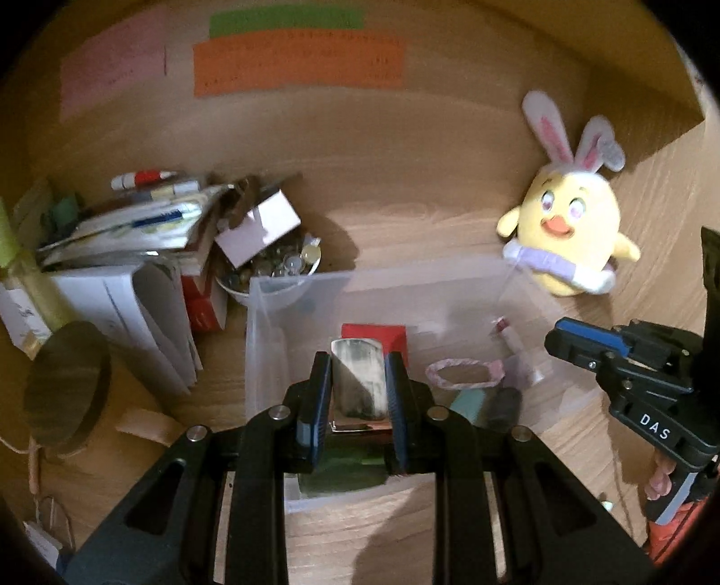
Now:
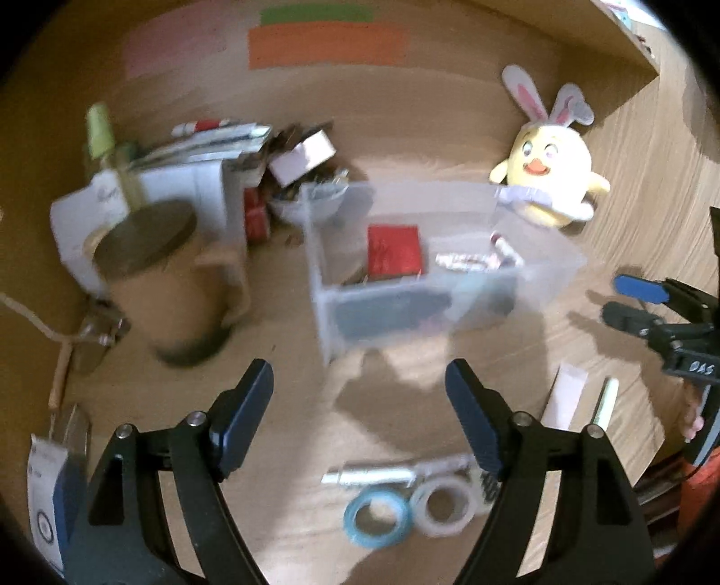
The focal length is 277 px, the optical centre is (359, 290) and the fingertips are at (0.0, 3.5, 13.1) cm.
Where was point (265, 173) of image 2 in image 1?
[211, 251]
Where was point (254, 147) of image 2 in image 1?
[177, 240]
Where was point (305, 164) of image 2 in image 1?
[262, 238]
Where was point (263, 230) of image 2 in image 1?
[214, 321]
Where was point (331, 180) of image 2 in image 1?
[298, 253]
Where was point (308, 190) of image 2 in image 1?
[260, 283]
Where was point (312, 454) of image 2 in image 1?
out of view
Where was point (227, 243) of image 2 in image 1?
[164, 361]
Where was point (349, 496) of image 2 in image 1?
out of view
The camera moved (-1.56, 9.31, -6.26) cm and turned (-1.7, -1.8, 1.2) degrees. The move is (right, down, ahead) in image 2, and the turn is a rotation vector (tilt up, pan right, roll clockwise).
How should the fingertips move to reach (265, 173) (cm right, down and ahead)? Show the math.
Same point in image 1: (211, 251)
Lens distortion: too large to triangulate
Estimated depth ≈ 29.6 cm
Right of the camera ≈ -11.3 cm
Down from the camera ≈ -13.9 cm
Offset = (right, down, depth) − fingertips = (-11.3, -13.9, 29.6) − (0.0, 3.5, 13.1) = (-11.3, -17.4, 16.5) cm
Is that point where the fingertips would close? no
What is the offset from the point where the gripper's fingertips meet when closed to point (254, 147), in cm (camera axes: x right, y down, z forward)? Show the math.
Same point in image 1: (177, 240)
Lens distortion: too large to triangulate
Estimated depth ≈ 20.9 cm
Right of the camera ≈ -9.3 cm
Down from the camera ≈ -12.7 cm
Offset = (right, down, depth) − fingertips = (-9.3, -12.7, 20.9) − (0.0, 3.5, 13.1) = (-9.3, -16.2, 7.8) cm
Is that point where the fingertips would close? no
